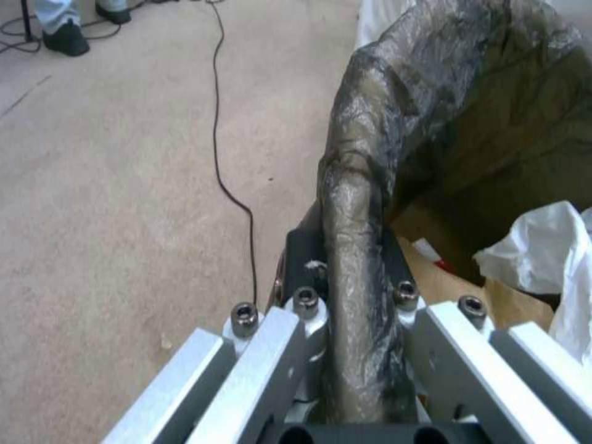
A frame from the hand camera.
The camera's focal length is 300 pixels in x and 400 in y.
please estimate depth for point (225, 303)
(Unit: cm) Point (225, 303) sits about 59.0 centimeters away.
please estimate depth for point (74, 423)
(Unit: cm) Point (74, 423) sits about 47.4 centimeters away.
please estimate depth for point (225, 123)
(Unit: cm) Point (225, 123) sits about 92.8 centimeters away.
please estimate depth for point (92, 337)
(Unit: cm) Point (92, 337) sits about 55.2 centimeters away.
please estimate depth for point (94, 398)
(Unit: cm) Point (94, 398) sits about 49.5 centimeters away.
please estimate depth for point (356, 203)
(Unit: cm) Point (356, 203) sits about 11.8 centimeters away.
